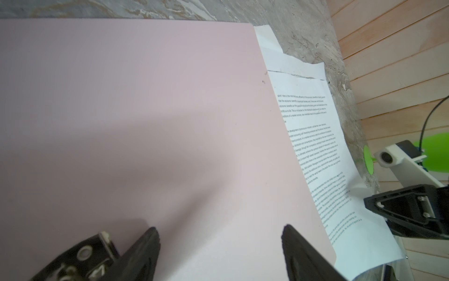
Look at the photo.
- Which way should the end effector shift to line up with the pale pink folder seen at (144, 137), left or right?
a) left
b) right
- a
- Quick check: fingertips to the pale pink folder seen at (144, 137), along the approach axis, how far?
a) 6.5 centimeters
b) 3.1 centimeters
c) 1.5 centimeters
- b
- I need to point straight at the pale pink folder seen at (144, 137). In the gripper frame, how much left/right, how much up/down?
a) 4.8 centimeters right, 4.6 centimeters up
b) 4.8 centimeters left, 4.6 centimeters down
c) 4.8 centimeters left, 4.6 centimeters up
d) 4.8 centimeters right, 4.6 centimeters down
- c
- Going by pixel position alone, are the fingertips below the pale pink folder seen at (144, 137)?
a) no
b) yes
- b
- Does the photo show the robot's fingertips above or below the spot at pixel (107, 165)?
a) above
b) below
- b
